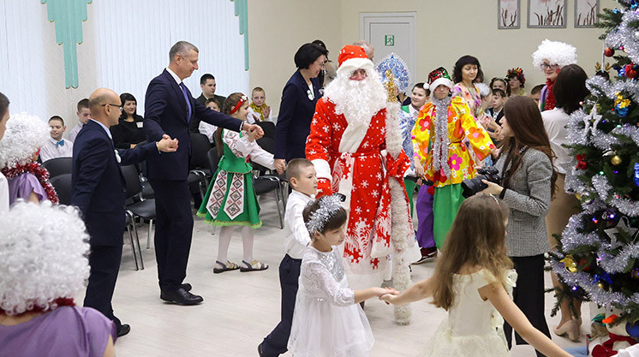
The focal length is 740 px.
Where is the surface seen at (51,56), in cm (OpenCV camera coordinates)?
(-273, -125, 755)

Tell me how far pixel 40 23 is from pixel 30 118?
396cm

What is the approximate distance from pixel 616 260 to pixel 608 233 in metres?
0.16

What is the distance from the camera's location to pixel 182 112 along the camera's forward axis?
521cm

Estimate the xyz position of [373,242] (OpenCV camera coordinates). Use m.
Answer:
(0.35, 0.42, 4.87)

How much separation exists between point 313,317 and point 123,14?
5.93 meters

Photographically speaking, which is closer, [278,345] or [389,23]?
[278,345]

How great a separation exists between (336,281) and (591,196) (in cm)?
143

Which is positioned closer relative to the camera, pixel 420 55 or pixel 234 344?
pixel 234 344

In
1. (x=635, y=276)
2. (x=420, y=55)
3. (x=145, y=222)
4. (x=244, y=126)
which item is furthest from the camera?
(x=420, y=55)

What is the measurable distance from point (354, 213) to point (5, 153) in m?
2.14

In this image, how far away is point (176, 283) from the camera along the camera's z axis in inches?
214

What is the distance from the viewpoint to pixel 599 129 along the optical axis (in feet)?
12.2

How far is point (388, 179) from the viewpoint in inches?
192

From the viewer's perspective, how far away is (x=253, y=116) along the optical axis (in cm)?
877

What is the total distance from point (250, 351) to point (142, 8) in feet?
17.1

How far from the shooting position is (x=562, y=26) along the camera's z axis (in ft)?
33.3

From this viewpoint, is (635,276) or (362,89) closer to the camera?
(635,276)

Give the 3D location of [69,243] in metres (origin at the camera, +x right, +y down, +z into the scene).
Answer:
(-0.68, 0.18, 2.00)

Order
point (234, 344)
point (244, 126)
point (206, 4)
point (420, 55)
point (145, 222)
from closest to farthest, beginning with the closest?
point (234, 344) < point (244, 126) < point (145, 222) < point (206, 4) < point (420, 55)

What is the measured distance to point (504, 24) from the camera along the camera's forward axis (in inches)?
418

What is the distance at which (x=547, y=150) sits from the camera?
362cm

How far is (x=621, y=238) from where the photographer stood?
3649 millimetres
